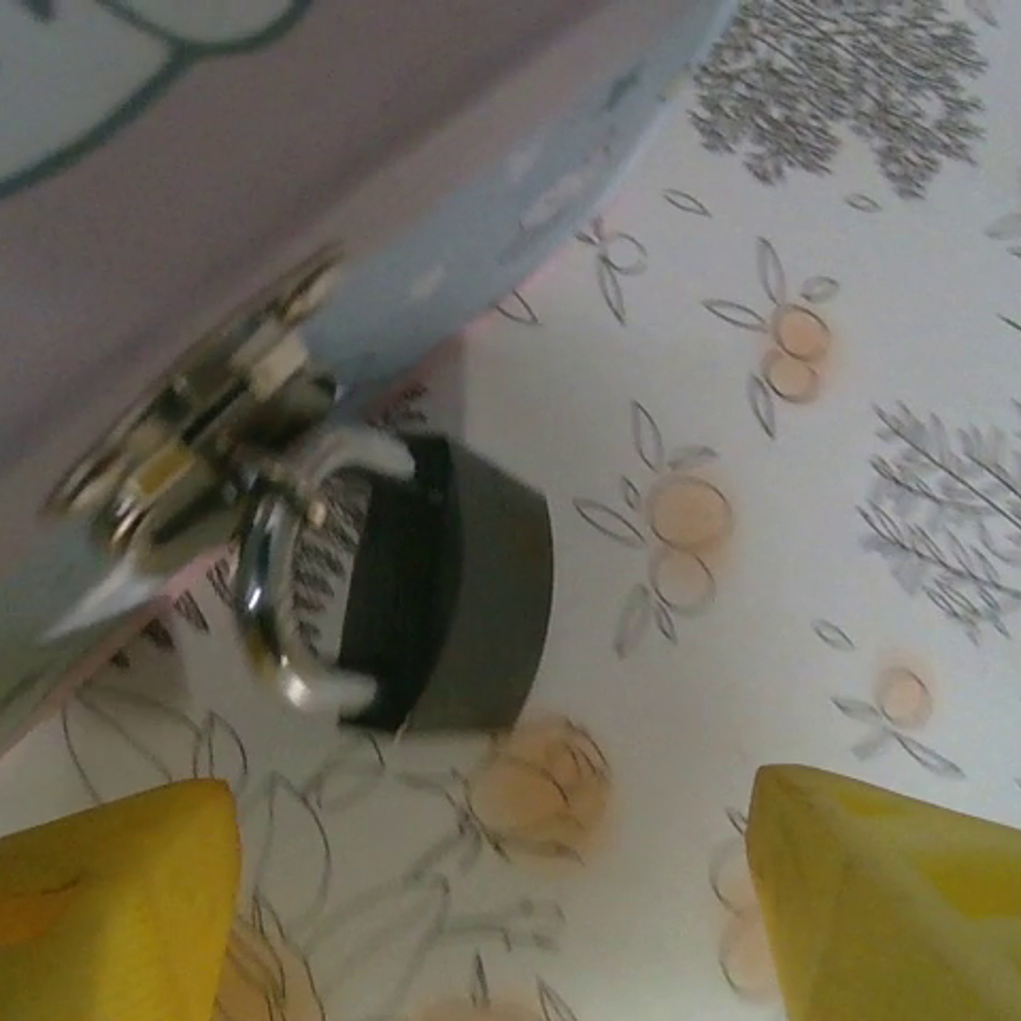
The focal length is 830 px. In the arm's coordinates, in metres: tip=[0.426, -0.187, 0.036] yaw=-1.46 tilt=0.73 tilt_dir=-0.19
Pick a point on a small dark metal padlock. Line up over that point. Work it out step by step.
Small dark metal padlock: at (454, 568)
Going straight down, the gripper lands at: (464, 802)
Offset right in the image: about -0.006 m
Offset up in the image: about 0.027 m
Image right, in the arm's axes = (cos(yaw), sin(yaw)) = (cos(-1.46), sin(-1.46)) = (0.111, -0.994)
Image up, in the arm's axes = (-sin(yaw), cos(yaw)) = (0.994, 0.111)
Move = offset right * image right + offset up * image up = -0.006 * (0.111, -0.994) + 0.027 * (0.994, 0.111) = (0.026, 0.009) m
Goal = tip + move = (0.426, -0.187) + (0.026, 0.009) = (0.452, -0.178) m
Length of the move = sqrt(0.026^2 + 0.009^2) = 0.028 m
Lined up before moving (within 0.02 m)? 0.028 >= 0.02, so no
